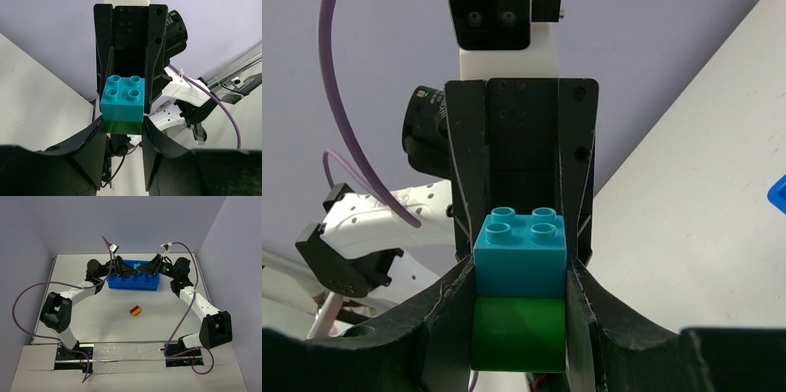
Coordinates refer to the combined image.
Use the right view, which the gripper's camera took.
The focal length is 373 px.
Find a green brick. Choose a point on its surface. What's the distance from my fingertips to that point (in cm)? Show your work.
Where the fingertips would meet: at (521, 262), depth ≈ 14.9 cm
Green brick: at (519, 334), depth ≈ 11.9 cm
Ahead = object depth - fingertip depth = 11.9 - 14.9 = -3.0 cm
Right of the fingertips ≈ 0.0 cm
Down from the fingertips ≈ 2.0 cm
Distance = √(ahead² + right² + down²) = √((-3.0)² + 0.0² + 2.0²) = 3.6 cm
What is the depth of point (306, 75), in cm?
65.7
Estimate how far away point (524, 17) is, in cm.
19.6
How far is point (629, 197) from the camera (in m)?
0.720
